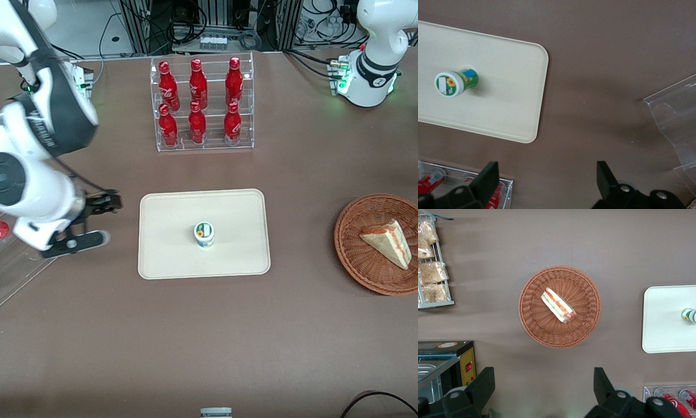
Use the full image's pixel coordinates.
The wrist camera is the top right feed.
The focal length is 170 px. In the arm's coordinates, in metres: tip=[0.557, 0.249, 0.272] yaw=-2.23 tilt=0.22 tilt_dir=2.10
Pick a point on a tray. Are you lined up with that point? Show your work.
Tray: pixel (513, 109)
Where the gripper would land: (565, 89)
Offset right in the image ≈ -0.139 m
Offset up in the image ≈ -0.056 m
Image right, in the arm's axes = (cos(yaw), sin(yaw)) = (cos(-2.23), sin(-2.23)) = (-0.612, -0.790)
Image up, in the arm's axes = (-sin(yaw), cos(yaw)) = (0.790, -0.612)
Move = offset right × image right + offset up × image up = -0.139 × (-0.612, -0.790) + (-0.056) × (0.790, -0.612) = (0.041, 0.144) m
Target = tip + move = (0.557, 0.249) + (0.041, 0.144) = (0.598, 0.393) m
Distance to move = √(0.041² + 0.144²) = 0.150 m
Lined up (within 0.02 m)? 0.150 ≥ 0.02, so no
